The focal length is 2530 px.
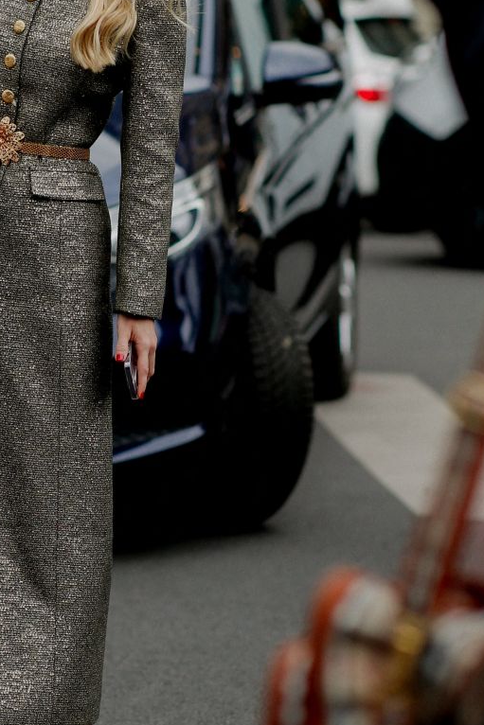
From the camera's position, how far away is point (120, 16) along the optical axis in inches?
167

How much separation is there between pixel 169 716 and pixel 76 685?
835mm

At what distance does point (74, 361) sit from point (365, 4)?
50.0ft

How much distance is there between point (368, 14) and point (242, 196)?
37.0ft

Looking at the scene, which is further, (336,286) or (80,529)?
(336,286)

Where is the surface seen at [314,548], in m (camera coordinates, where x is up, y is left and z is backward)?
(-0.50, -0.20, -6.84)

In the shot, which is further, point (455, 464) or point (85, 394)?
point (85, 394)

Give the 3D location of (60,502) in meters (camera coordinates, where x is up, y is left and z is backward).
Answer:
(-0.24, 0.31, -4.28)

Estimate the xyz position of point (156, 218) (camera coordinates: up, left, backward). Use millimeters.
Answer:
(250, 147, -4370)

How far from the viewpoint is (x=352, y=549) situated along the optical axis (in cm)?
683

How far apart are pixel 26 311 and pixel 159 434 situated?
216cm

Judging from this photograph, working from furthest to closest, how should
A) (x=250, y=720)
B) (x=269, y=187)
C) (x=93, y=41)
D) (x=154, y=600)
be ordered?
(x=269, y=187) > (x=154, y=600) > (x=250, y=720) > (x=93, y=41)

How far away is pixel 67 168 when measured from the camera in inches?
169

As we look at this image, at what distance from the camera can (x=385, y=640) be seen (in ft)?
5.97

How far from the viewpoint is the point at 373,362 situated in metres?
10.6

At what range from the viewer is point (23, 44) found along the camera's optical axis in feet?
13.9

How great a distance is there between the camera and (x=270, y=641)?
576 centimetres

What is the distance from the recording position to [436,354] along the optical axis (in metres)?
10.9

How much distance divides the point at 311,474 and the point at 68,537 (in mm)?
3717

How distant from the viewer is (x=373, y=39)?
17.4 meters

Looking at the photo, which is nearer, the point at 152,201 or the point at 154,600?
the point at 152,201

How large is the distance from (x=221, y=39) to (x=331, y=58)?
0.47m

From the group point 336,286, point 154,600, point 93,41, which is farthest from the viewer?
point 336,286
